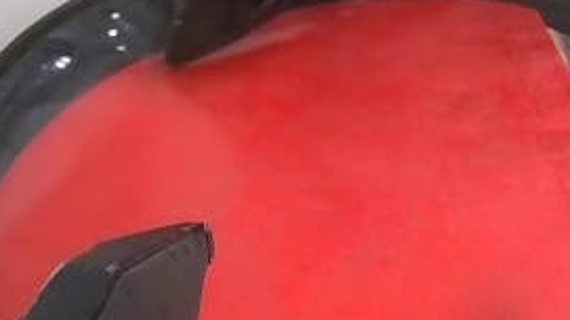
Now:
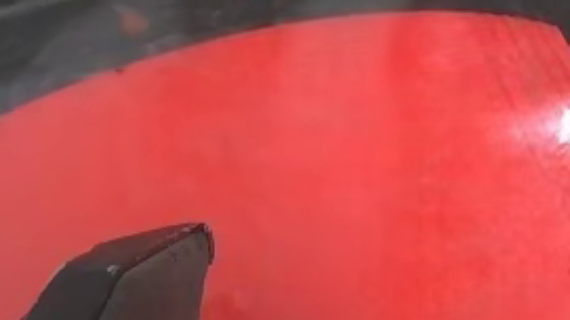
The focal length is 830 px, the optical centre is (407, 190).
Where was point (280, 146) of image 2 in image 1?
[396, 50]
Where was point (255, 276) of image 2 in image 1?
[387, 109]
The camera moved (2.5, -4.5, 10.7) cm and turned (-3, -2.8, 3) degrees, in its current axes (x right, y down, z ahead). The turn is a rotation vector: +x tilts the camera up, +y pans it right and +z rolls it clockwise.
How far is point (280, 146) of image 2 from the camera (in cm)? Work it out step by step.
In image 1: (396, 50)
Lens distortion: small
Corrected for the turn = (396, 50) rotated by (3, 2.8, -3) degrees = (428, 5)
Parallax in x = 428 − 280 = 148 px
Pixels from centre = 428 − 407 = 21 px
Depth = (focal length × move right − pixels from centre × move ahead) / parallax = (830 × 2.5 − 21 × 10.7) / 148 = (2075 − 224.7) / 148 = 1850.3 / 148 = 12.5 cm
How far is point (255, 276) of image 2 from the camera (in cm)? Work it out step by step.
In image 1: (387, 109)
Lens distortion: small
Corrected for the turn = (387, 109) rotated by (3, 2.8, -3) degrees = (422, 65)
Parallax in y = 65 − 276 = -211 px
Pixels from centre = 65 − 190 = -125 px
Depth = (focal length × move down − pixels from centre × move ahead) / parallax = (830 × (-4.5) − (-125) × 10.7) / (-211) = (-3735 − (-1337.5)) / (-211) = -2397.5 / (-211) = 11.4 cm
